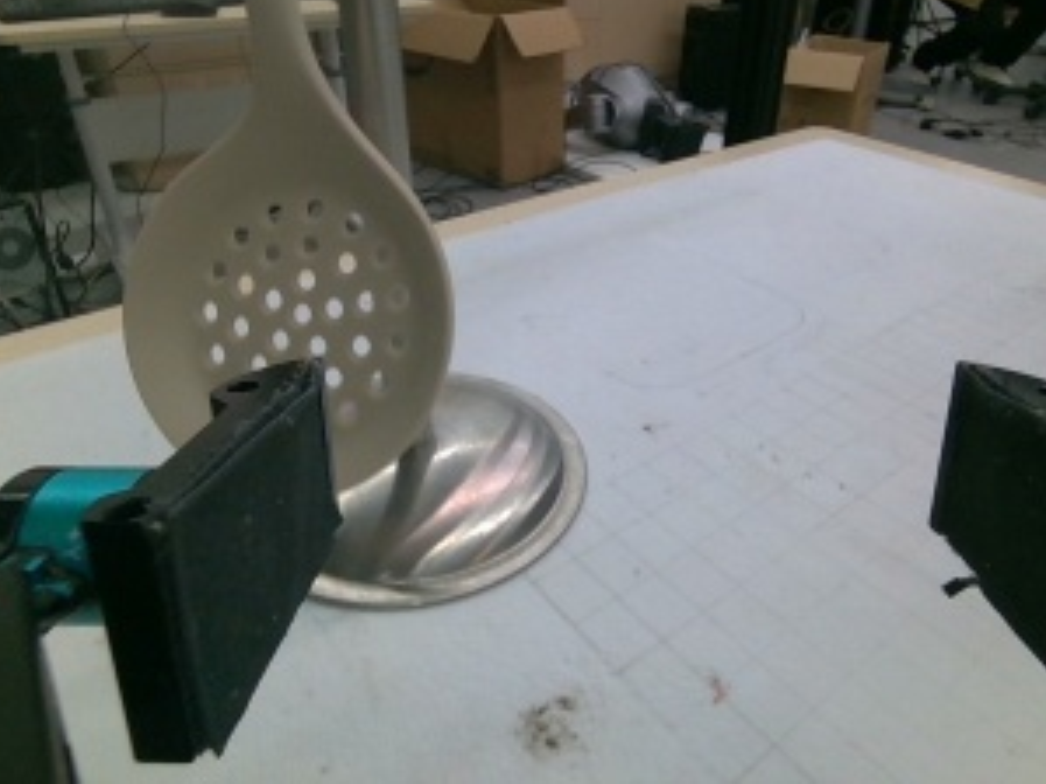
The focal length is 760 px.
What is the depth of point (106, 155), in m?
1.76
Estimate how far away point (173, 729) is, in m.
0.07
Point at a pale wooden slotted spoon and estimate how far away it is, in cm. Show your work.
Pixel: (285, 264)
Endpoints: (179, 178), (445, 267)
Apparent size = √((445 − 179)² + (267 − 178)²) = 280 px
Physical size ≈ 7.5 cm
Depth = focal length × physical size ÷ apparent size = 760 × 7.5 ÷ 280 = 20.4 cm
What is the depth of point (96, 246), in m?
1.99
